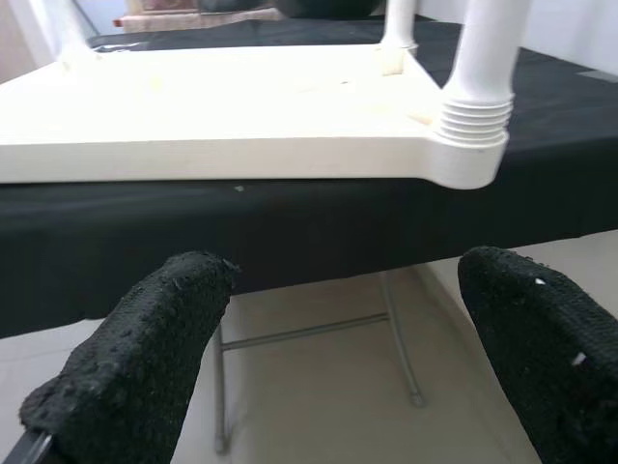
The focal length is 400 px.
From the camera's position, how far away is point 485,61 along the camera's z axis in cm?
23.0

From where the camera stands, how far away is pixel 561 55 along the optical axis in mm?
588

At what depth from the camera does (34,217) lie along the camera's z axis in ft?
0.85

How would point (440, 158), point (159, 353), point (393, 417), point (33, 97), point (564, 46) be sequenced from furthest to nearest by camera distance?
point (393, 417), point (564, 46), point (33, 97), point (440, 158), point (159, 353)

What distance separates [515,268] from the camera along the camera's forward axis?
0.08 m

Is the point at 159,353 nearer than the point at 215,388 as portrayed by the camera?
Yes

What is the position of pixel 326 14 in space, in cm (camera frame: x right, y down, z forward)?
(3.8, -52.8, 92.6)

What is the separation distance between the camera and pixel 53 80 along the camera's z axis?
0.44m

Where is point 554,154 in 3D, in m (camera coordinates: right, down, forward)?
(0.185, -0.062, 0.295)

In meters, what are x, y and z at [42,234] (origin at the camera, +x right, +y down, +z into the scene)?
(-0.176, -0.001, 0.257)

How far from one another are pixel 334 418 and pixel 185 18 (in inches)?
41.87

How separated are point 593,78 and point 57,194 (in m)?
0.58

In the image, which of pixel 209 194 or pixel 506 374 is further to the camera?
pixel 209 194

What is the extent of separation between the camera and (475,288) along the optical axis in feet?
0.30

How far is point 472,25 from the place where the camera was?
0.745 ft

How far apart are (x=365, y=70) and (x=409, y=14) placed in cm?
10.8

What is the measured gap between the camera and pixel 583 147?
30.4 cm

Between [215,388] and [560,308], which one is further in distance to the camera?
[215,388]

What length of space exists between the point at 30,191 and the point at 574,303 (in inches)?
13.04

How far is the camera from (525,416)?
7.4 cm

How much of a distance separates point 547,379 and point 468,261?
0.03 m

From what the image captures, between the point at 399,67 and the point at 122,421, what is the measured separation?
19.89 inches

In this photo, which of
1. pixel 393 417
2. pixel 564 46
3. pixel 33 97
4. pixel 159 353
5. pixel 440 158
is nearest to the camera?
pixel 159 353
